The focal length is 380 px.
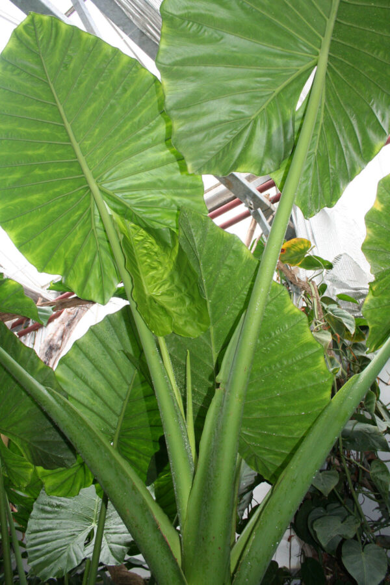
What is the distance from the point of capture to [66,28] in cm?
73

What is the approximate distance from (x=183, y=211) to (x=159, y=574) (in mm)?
532

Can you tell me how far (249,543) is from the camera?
48 cm

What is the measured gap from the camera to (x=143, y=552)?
487 millimetres

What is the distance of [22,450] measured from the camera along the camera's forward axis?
3.40 feet

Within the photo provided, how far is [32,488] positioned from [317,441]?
1134mm

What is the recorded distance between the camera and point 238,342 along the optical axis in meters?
0.53

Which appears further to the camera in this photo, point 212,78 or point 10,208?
point 10,208

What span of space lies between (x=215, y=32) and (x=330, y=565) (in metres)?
1.94

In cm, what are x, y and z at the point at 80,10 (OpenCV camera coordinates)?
(-60, -147, 196)

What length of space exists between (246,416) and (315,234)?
199 centimetres

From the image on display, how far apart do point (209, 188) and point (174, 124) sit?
10.8 feet

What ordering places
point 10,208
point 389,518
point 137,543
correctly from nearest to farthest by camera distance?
point 137,543 → point 10,208 → point 389,518

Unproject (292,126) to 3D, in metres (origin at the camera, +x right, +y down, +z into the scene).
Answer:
(0.22, -0.37, 0.83)

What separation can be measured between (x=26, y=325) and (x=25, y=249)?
11.3 ft

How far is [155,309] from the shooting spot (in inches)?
25.1

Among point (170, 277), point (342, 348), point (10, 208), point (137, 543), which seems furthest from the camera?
point (342, 348)

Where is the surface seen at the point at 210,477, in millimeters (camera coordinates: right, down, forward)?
(20, 233, 474)

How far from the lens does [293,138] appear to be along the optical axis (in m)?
0.84

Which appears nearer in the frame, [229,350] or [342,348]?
[229,350]

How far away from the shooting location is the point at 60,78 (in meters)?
0.77

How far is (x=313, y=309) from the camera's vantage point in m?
1.76

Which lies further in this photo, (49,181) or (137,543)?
(49,181)
